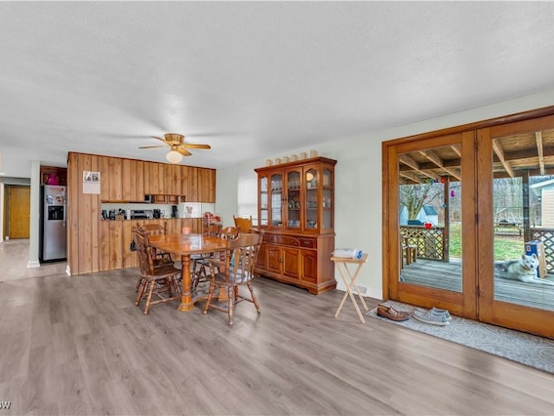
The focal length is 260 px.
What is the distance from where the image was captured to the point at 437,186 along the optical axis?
339 cm

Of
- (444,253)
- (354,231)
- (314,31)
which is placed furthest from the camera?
(354,231)

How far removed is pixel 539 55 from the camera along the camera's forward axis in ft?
6.49

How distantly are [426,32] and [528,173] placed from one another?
214cm

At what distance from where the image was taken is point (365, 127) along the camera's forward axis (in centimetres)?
364

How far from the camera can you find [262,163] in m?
5.68

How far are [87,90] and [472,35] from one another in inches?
121

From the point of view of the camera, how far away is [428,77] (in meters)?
2.28

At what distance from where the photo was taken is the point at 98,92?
2400 millimetres

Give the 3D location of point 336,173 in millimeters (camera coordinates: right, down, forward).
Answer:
(964, -561, 4310)

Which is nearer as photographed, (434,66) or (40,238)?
(434,66)

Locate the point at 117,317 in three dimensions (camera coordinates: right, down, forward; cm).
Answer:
(-186, 128, 300)

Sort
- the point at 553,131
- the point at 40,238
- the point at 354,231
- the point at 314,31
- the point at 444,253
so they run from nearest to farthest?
the point at 314,31 < the point at 553,131 < the point at 444,253 < the point at 354,231 < the point at 40,238

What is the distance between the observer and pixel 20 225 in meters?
10.2

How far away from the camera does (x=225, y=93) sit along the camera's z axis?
2.49 meters

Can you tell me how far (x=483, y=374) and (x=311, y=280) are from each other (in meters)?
2.22

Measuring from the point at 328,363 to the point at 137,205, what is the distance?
18.7ft

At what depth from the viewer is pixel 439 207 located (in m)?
3.38

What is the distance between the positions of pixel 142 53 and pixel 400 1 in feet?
5.39

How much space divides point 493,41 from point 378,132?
6.61 feet

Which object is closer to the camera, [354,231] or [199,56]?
[199,56]

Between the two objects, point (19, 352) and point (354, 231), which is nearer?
point (19, 352)

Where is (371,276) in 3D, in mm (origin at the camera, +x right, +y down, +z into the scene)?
(1349, 993, 3847)
